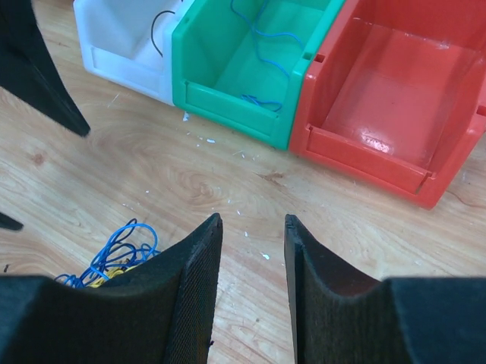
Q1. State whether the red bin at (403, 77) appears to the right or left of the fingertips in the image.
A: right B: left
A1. A

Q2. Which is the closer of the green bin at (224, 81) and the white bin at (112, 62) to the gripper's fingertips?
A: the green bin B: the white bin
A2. A

